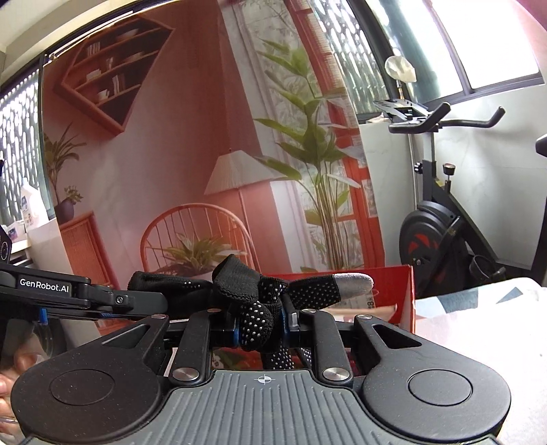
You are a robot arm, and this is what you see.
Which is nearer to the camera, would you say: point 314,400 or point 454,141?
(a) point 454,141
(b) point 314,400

b

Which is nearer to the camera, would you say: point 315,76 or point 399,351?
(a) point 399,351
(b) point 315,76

a

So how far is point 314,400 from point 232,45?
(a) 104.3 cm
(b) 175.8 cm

a

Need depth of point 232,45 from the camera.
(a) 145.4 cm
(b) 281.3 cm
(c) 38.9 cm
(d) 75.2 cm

d

